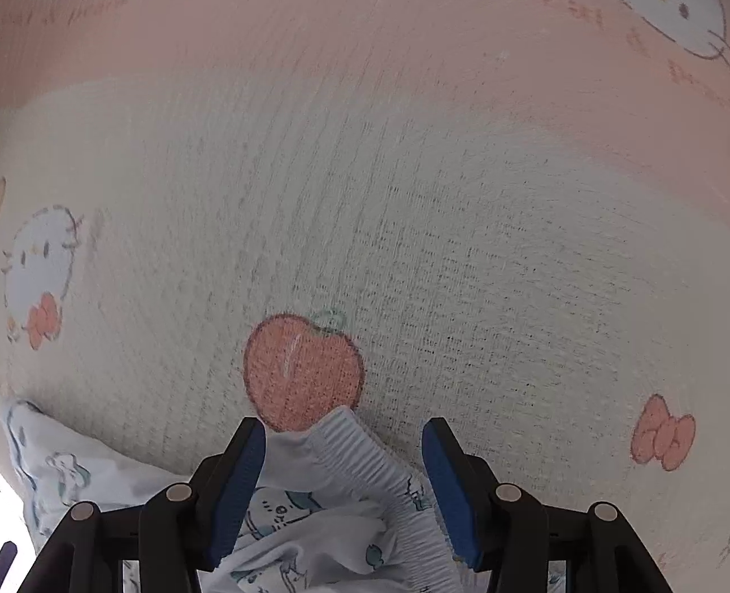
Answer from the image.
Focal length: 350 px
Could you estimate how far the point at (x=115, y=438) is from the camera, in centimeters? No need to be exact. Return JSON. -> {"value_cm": 16}
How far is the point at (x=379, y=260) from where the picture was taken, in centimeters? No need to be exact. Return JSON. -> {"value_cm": 15}
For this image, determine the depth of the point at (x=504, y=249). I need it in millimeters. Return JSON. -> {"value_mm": 145}
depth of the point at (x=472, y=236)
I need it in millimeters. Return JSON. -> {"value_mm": 147}
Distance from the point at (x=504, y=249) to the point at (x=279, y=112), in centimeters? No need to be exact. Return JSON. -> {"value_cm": 13}
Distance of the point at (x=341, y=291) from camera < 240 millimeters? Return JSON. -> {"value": true}
